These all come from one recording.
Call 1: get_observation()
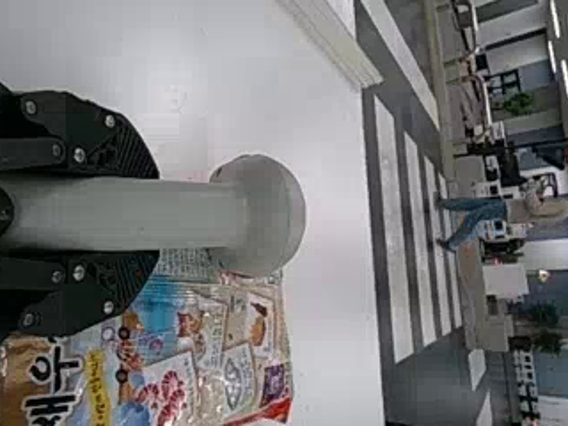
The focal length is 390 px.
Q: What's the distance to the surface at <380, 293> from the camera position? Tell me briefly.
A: Estimated at 2.89m.
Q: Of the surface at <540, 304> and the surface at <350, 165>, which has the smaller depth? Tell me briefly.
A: The surface at <350, 165>, it seems.
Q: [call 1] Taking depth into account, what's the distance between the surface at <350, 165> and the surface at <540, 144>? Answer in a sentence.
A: They're about 6.37m apart.
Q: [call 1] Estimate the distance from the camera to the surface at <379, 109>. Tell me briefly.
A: Looks like 3.45m.
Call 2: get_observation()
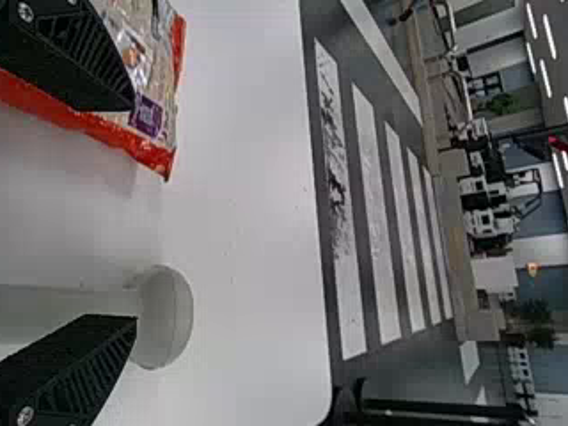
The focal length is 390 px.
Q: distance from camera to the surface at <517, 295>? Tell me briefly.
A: Looks like 13.18m.
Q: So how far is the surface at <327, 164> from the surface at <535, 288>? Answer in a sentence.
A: They're about 13.39m apart.
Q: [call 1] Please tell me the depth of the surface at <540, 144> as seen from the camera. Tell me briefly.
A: Looks like 5.72m.
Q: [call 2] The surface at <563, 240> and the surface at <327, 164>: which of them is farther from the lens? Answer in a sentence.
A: The surface at <563, 240> is further.
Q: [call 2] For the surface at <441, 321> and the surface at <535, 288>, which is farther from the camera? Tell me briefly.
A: The surface at <535, 288>, by depth.
